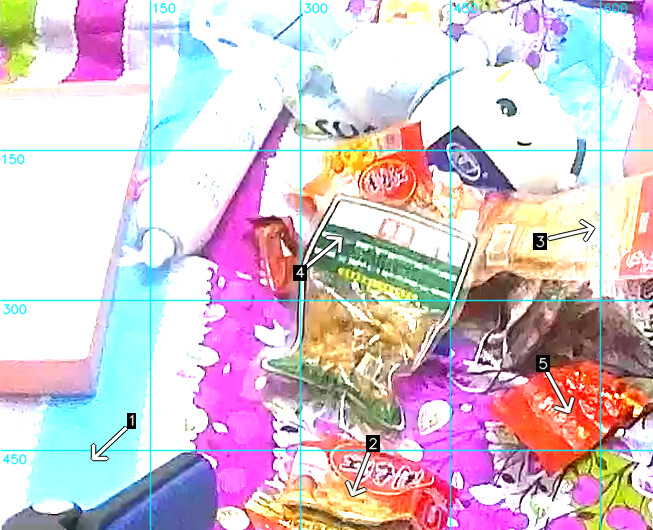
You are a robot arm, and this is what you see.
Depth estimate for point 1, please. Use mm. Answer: 388
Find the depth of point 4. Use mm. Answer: 460
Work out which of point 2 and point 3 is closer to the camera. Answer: point 2
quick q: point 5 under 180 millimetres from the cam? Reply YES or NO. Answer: NO
